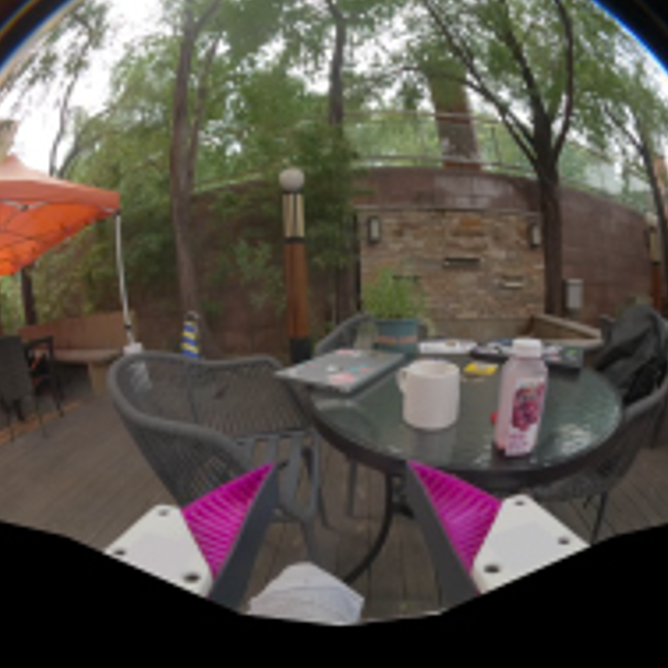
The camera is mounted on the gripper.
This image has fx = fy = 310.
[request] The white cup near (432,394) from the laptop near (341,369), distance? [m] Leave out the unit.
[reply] 0.34
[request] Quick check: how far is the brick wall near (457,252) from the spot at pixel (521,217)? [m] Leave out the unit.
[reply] 1.02
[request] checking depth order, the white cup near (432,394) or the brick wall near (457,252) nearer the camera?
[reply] white cup
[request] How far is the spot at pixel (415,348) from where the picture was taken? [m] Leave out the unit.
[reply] 0.96
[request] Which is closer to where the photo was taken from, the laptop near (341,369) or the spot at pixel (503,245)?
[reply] laptop near (341,369)
